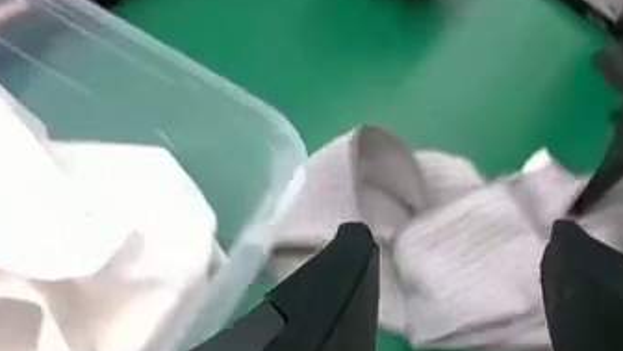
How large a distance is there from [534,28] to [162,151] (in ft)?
1.449

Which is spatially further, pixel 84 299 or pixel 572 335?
pixel 84 299

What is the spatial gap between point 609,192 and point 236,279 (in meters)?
0.243

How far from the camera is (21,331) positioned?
0.257 m

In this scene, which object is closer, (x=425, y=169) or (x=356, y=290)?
(x=356, y=290)

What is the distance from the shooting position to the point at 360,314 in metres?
0.082

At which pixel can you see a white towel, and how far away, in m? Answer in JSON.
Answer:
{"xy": [26, 246], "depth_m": 0.250}

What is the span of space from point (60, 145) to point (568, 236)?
0.240m

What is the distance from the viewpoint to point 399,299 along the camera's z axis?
391 mm

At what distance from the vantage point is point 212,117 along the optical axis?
279mm

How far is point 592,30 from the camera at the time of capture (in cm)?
60.4

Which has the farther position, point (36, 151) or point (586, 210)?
point (586, 210)

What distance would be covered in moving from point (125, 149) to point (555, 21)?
0.487 m

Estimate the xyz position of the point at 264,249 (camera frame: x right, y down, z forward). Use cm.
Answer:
(-1.7, 2.8, 23.8)

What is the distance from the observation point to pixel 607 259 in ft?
0.266

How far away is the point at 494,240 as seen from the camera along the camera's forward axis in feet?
1.254

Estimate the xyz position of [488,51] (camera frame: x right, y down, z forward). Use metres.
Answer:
(0.168, -0.118, 0.549)

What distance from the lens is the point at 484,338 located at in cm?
36.9
